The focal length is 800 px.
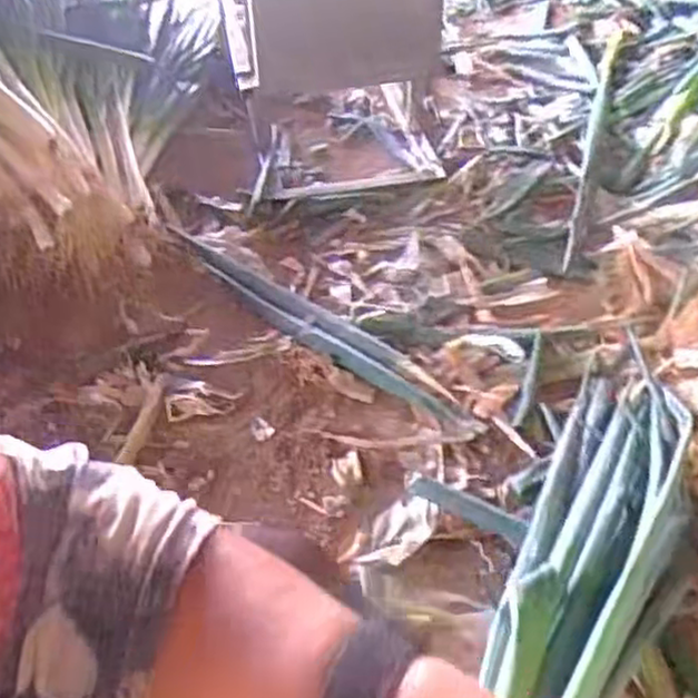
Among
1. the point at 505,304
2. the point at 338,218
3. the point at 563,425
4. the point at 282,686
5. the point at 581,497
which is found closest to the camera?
the point at 282,686

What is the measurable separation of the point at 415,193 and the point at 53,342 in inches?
24.60

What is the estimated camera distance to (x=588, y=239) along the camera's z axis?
1.25 meters

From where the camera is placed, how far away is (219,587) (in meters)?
0.27

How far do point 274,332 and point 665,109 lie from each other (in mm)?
886

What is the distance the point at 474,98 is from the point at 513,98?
8.0cm

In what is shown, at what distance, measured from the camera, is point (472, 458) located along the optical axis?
96.0 centimetres

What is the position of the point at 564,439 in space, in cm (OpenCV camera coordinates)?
(25.6, 10.7, 95.5)

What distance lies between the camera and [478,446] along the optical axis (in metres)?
0.97

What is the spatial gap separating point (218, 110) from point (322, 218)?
0.43 metres

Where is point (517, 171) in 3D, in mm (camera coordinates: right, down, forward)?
(292, -308, 1389)

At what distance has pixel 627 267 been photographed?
45.99 inches

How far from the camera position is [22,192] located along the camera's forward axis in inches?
42.06

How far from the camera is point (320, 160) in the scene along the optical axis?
1450 millimetres

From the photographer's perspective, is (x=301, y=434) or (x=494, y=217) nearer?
(x=301, y=434)

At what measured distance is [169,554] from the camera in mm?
279

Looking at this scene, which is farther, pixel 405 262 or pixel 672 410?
pixel 405 262

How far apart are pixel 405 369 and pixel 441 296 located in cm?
16.2

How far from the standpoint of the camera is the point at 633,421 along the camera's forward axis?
0.94 m

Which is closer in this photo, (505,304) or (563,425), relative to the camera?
(563,425)

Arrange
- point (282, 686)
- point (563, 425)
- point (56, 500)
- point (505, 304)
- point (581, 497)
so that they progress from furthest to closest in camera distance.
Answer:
1. point (505, 304)
2. point (563, 425)
3. point (581, 497)
4. point (56, 500)
5. point (282, 686)

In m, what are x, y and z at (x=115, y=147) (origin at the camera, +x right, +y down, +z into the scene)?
(-0.371, -0.320, 1.250)

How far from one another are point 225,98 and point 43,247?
62.9 centimetres
